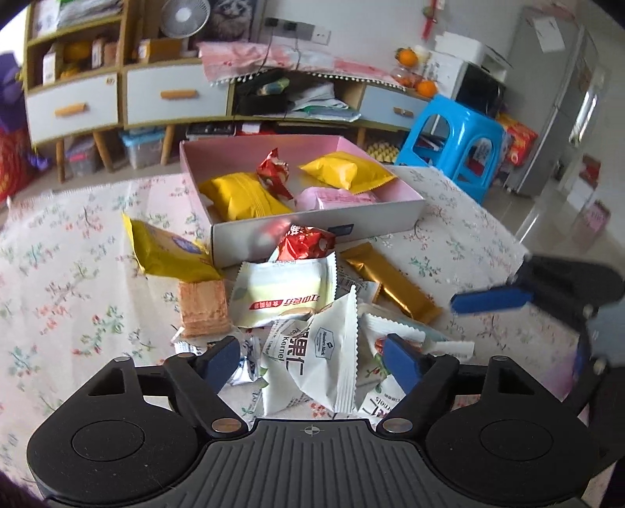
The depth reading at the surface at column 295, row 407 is one hundred seventy-eight millimetres.
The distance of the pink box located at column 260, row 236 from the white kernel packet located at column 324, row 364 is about one hundred thirty-two millimetres.
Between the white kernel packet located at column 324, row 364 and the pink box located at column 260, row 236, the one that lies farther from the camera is the pink box.
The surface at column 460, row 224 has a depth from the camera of four hundred twelve millimetres.
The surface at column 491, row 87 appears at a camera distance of one thousand one hundred seventy-five millimetres.
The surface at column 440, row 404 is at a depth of sixty-nine millimetres.
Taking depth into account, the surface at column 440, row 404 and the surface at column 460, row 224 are four hundred nine millimetres apart.
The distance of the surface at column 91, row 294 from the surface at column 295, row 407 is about one hundred ninety-three millimetres.
